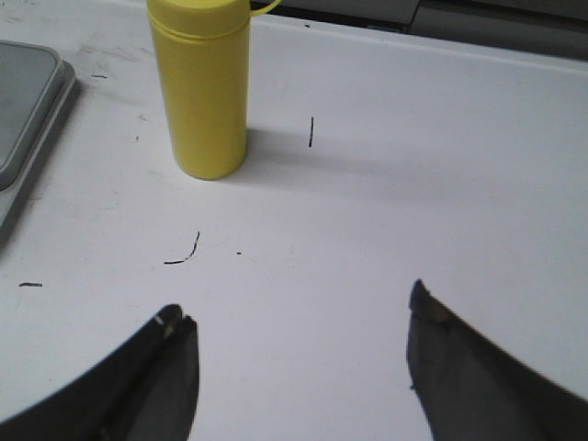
depth of the bottle ... 10 inches
the bottle vertical misalignment, end effector frame ... up 3 inches
side offset the bottle ... left 2 inches
